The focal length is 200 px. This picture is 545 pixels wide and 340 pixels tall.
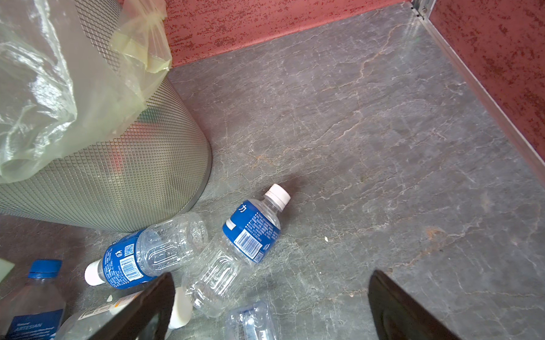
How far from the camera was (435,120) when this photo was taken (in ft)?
1.045

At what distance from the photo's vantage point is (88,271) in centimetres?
27.0

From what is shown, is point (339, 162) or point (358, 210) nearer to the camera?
point (358, 210)

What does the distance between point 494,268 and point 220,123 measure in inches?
17.02

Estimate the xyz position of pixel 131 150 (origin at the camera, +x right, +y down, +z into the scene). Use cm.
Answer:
(-15.7, -2.0, 22.4)

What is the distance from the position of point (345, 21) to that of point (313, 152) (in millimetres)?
321

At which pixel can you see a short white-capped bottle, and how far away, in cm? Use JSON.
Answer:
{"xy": [249, 236], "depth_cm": 23.7}

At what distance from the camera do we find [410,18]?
16.49 inches

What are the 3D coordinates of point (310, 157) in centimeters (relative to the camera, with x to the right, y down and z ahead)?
(6.1, -1.9, 33.3)

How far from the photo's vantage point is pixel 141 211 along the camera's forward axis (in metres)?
0.280

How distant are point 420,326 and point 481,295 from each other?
10.10 inches

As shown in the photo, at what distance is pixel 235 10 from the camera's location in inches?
17.43

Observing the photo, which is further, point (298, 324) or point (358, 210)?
point (358, 210)

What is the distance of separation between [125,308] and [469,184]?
0.371 meters

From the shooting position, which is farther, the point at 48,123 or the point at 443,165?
the point at 443,165

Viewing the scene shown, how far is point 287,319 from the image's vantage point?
0.250 metres

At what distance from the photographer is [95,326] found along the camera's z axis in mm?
235

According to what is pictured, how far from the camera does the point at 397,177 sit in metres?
0.294
